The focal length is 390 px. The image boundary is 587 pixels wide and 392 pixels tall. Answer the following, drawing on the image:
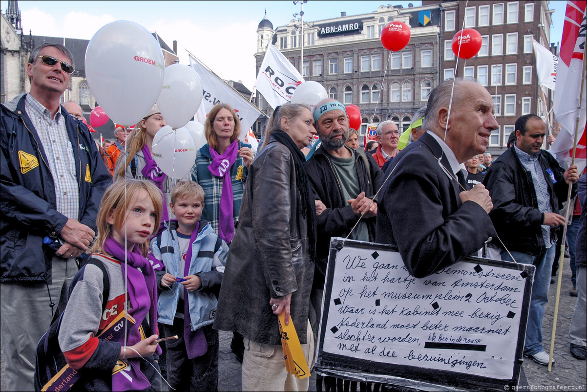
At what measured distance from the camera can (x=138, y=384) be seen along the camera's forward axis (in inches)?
72.2

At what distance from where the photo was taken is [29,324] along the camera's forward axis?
8.08 ft

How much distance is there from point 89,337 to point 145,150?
2.31 m

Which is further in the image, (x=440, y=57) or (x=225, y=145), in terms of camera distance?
(x=440, y=57)

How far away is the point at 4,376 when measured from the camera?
282cm

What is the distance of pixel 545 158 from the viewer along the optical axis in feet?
13.3

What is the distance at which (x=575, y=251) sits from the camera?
393cm

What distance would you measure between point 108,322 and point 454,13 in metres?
45.5

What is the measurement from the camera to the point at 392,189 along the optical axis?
5.49ft

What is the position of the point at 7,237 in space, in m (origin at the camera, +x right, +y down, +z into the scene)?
(-1.74, 0.25, 2.39)

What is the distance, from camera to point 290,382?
2500 millimetres

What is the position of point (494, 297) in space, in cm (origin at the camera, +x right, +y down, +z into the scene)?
(83, 42, 162)

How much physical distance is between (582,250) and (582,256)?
0.19 ft

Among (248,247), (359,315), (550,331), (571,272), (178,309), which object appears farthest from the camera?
(571,272)

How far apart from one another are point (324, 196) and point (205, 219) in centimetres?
115

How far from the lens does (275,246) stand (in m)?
2.16

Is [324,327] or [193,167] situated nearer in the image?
[324,327]

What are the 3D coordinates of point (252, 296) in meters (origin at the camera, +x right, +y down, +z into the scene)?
(-0.23, 0.58, 2.26)

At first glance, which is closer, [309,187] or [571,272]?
[309,187]

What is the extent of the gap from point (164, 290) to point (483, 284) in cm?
202

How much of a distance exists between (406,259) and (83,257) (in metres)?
2.27

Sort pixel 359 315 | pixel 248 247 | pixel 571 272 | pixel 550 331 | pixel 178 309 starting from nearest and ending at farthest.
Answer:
pixel 359 315 < pixel 248 247 < pixel 178 309 < pixel 550 331 < pixel 571 272

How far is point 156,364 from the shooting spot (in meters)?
2.06
